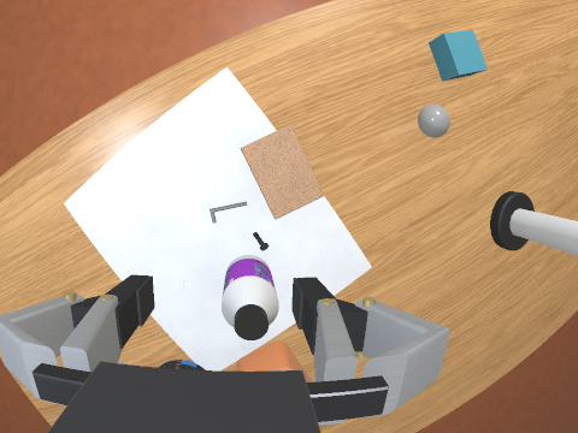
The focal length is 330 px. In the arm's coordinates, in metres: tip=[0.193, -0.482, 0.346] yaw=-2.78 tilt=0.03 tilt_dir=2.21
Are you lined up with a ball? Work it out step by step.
Ball: pixel (434, 120)
Spot straight below the gripper: (234, 214)
Gap right in the image ≈ 0.236 m
Gap up in the image ≈ 0.120 m
Image right, in the arm's axes = (cos(yaw), sin(yaw)) = (cos(-2.78), sin(-2.78)) = (-0.935, -0.354)
Image up, in the arm's axes = (-sin(yaw), cos(yaw)) = (0.354, -0.935)
Move = gap right × image right + gap up × image up = 0.236 × (-0.935, -0.354) + 0.120 × (0.354, -0.935) = (-0.178, -0.196) m
New position = tip + move = (0.193, -0.482) + (-0.178, -0.196) = (0.015, -0.678) m
Distance to move = √((-0.178)² + (-0.196)²) = 0.265 m
Lined up (within 0.02 m)? 0.265 ≥ 0.02, so no
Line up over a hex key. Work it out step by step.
Hex key: pixel (223, 208)
Spot straight below the gripper: (234, 214)
Gap right in the image ≈ -0.012 m
Gap up in the image ≈ 0.007 m
Image right, in the arm's axes = (cos(yaw), sin(yaw)) = (cos(-2.78), sin(-2.78)) = (-0.935, -0.354)
Image up, in the arm's axes = (-sin(yaw), cos(yaw)) = (0.354, -0.935)
Move = gap right × image right + gap up × image up = -0.012 × (-0.935, -0.354) + 0.007 × (0.354, -0.935) = (0.014, -0.002) m
New position = tip + move = (0.193, -0.482) + (0.014, -0.002) = (0.207, -0.484) m
Distance to move = √(0.014² + (-0.002)²) = 0.014 m
Lined up before moving (within 0.02 m)? 0.014 < 0.02, so yes
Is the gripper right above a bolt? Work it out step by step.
Bolt: pixel (260, 242)
Spot straight below the gripper: (234, 214)
Gap right in the image ≈ 0.032 m
Gap up in the image ≈ -0.032 m
Image right, in the arm's axes = (cos(yaw), sin(yaw)) = (cos(-2.78), sin(-2.78)) = (-0.935, -0.354)
Image up, in the arm's axes = (-sin(yaw), cos(yaw)) = (0.354, -0.935)
Move = gap right × image right + gap up × image up = 0.032 × (-0.935, -0.354) + (-0.032) × (0.354, -0.935) = (-0.041, 0.019) m
New position = tip + move = (0.193, -0.482) + (-0.041, 0.019) = (0.152, -0.463) m
Distance to move = √((-0.041)² + 0.019²) = 0.045 m
Lined up (within 0.02 m)? 0.045 ≥ 0.02, so no
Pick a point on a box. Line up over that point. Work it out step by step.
Box: pixel (282, 171)
Spot straight below the gripper: (234, 214)
Gap right in the image ≈ 0.054 m
Gap up in the image ≈ 0.051 m
Image right, in the arm's axes = (cos(yaw), sin(yaw)) = (cos(-2.78), sin(-2.78)) = (-0.935, -0.354)
Image up, in the arm's axes = (-sin(yaw), cos(yaw)) = (0.354, -0.935)
Move = gap right × image right + gap up × image up = 0.054 × (-0.935, -0.354) + 0.051 × (0.354, -0.935) = (-0.032, -0.067) m
New position = tip + move = (0.193, -0.482) + (-0.032, -0.067) = (0.161, -0.549) m
Distance to move = √((-0.032)² + (-0.067)²) = 0.074 m
Lined up before moving (within 0.02 m)? 0.074 ≥ 0.02, so no
